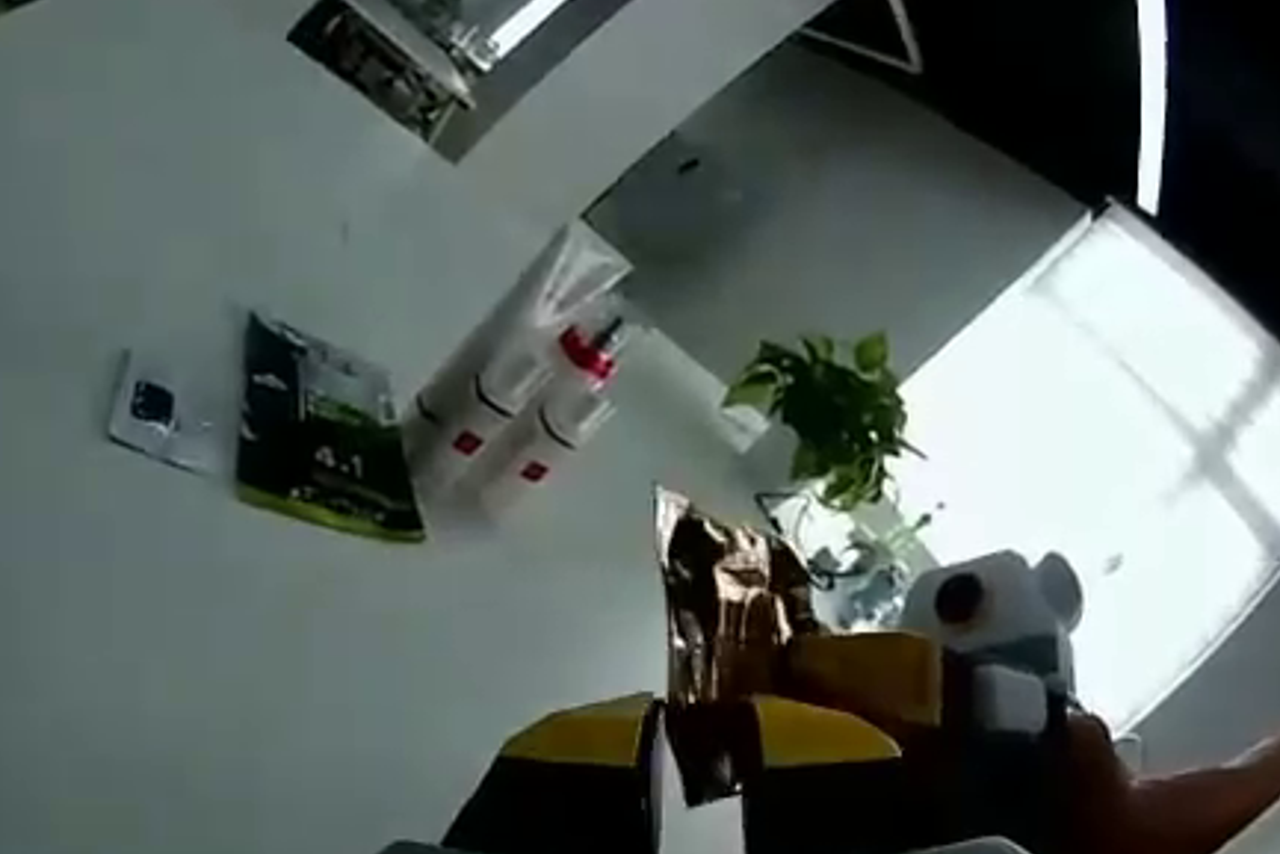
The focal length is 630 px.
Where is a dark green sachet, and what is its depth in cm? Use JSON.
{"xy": [329, 432], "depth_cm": 31.3}
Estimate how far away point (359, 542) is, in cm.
28.4
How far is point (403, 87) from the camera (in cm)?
305.7
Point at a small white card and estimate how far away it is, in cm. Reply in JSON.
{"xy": [158, 409], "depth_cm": 21.1}
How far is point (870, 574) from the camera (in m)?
1.134
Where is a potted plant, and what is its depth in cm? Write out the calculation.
Position in the image: (835, 415)
Edge pixels: (797, 341), (844, 509)
Apparent span = √((844 - 797)² + (509 - 341)²) = 174 px
True span ≈ 33.9 cm
Distance = focal length · true span / apparent span = 630 · 33.9 / 174 = 122.7 cm
